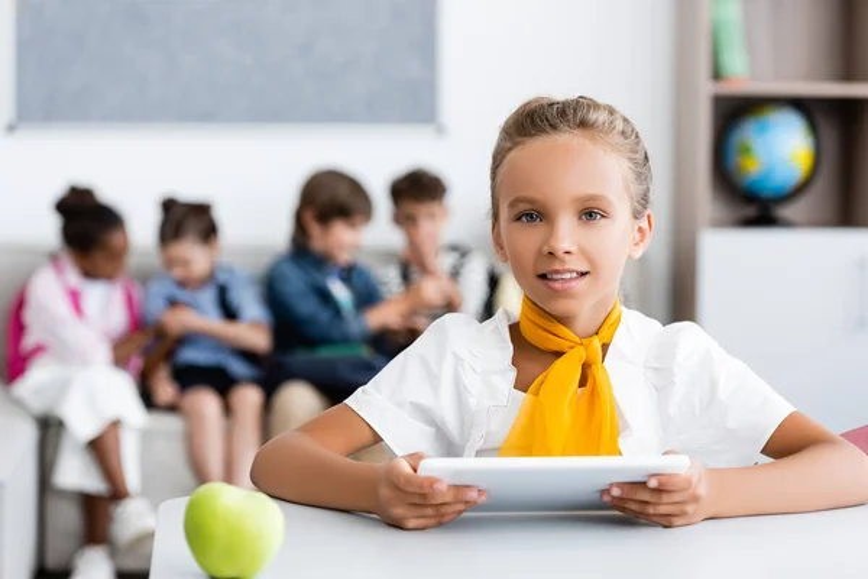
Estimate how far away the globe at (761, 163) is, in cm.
393.9
